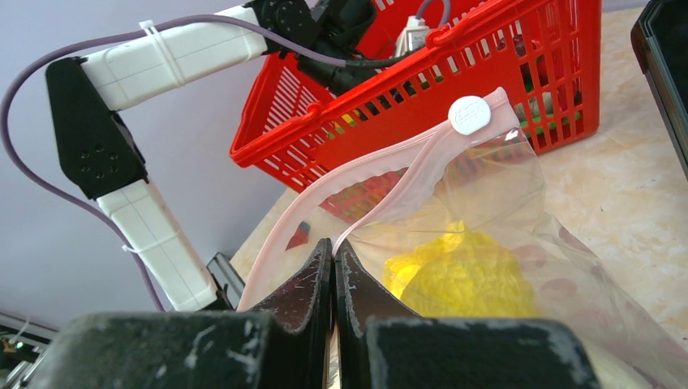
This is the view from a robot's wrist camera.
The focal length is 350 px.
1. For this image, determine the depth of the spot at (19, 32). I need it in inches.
21.4 in.
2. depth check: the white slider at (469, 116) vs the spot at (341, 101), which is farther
The spot at (341, 101).
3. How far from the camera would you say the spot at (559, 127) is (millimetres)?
420 mm.
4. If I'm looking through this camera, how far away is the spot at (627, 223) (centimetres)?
36.1 cm.
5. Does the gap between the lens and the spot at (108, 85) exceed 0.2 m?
Yes.
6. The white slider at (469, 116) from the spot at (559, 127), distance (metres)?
0.352 m.
